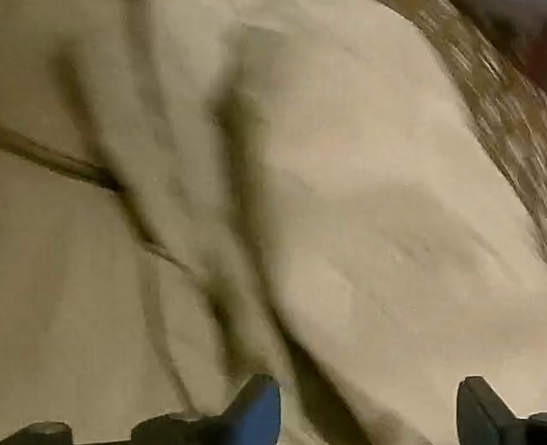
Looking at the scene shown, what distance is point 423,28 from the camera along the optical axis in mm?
754

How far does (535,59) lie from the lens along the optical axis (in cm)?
136.8

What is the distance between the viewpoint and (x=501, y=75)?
995 mm

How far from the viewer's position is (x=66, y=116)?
224mm
